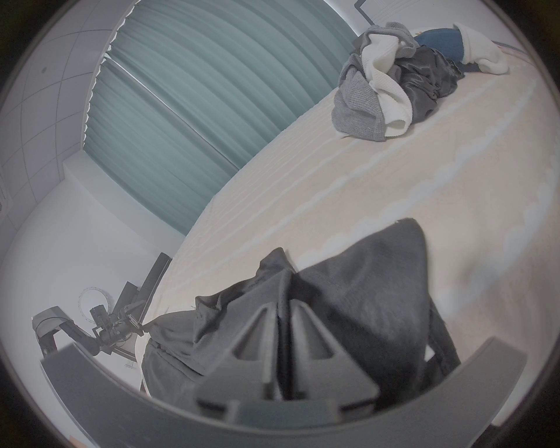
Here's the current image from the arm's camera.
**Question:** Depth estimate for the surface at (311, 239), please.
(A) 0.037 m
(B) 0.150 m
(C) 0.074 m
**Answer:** B

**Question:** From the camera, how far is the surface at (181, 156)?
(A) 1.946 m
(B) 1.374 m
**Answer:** B

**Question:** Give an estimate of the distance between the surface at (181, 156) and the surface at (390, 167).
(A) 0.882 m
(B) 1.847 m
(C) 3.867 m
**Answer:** B

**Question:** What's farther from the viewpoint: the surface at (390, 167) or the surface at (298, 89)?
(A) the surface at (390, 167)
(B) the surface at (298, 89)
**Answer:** B

